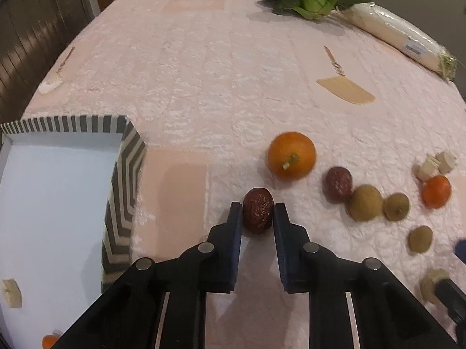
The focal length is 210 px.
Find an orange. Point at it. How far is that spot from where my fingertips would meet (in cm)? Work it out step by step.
Where the fingertips would meet: at (256, 214), depth ≈ 13.1 cm
Orange: at (291, 156), depth ≈ 12.3 cm
Forward = object depth − fingertip depth = 12.3 − 13.1 = -0.8 cm
Right of the fingertips ≈ 2.1 cm
Down from the fingertips ≈ -3.8 cm
Straight-line distance = √(forward² + right² + down²) = √((-0.8)² + 2.1² + (-3.8)²) = 4.4 cm
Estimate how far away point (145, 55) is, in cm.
18.6
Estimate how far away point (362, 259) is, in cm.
12.6
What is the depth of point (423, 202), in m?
0.155
